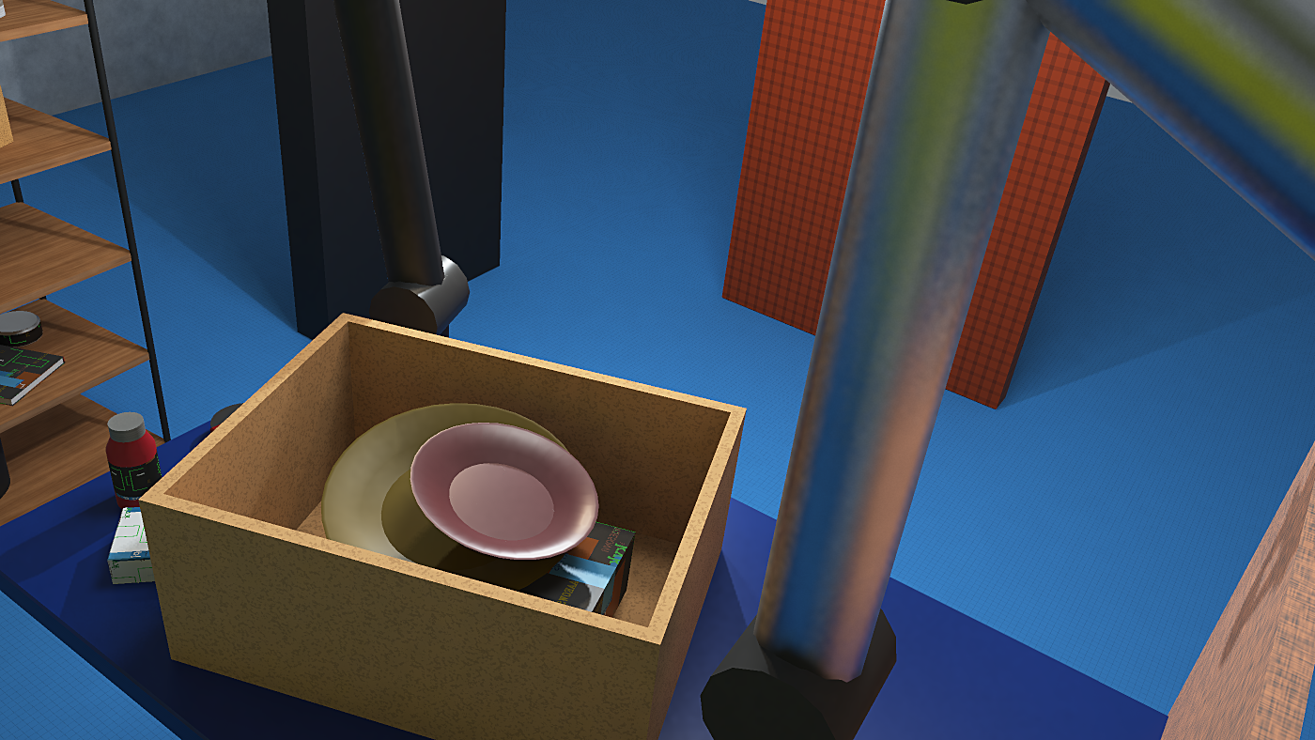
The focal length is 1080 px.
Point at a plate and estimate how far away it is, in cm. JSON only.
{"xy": [504, 491], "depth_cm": 91.0}
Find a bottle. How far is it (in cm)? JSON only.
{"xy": [131, 458], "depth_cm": 99.6}
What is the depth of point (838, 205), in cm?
257.9
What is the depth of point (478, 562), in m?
0.88
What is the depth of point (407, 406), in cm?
106.6
